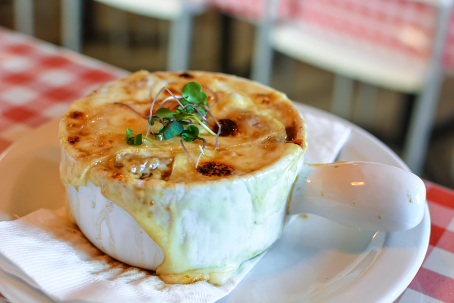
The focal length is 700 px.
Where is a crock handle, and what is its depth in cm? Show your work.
Location: (360, 195)
Endpoints: (293, 187), (424, 202)
Size in pixels = √((424 - 293)² + (202 - 187)²) = 132 px
Real size ≈ 6.0 cm
Distance = focal length · real size / size in pixels = 700 · 6.0 / 132 = 31.8 cm
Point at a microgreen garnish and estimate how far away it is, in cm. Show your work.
Location: (179, 118)
Endpoints: (126, 140), (215, 95)
Size in pixels = √((215 - 126)² + (140 - 95)²) = 100 px
Real size ≈ 4.8 cm
Distance = focal length · real size / size in pixels = 700 · 4.8 / 100 = 33.6 cm
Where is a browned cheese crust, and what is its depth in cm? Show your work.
Location: (168, 161)
Endpoints: (61, 139), (303, 121)
Size in pixels = √((303 - 61)² + (139 - 121)²) = 243 px
Real size ≈ 11.7 cm
Distance = focal length · real size / size in pixels = 700 · 11.7 / 243 = 33.7 cm
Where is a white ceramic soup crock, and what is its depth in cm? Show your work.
Location: (226, 206)
Endpoints: (70, 211), (423, 198)
Size in pixels = √((423 - 70)² + (211 - 198)²) = 353 px
Real size ≈ 15.8 cm
Distance = focal length · real size / size in pixels = 700 · 15.8 / 353 = 31.3 cm
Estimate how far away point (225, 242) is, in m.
0.31
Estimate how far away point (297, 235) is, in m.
0.35
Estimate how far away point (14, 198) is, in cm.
34.8
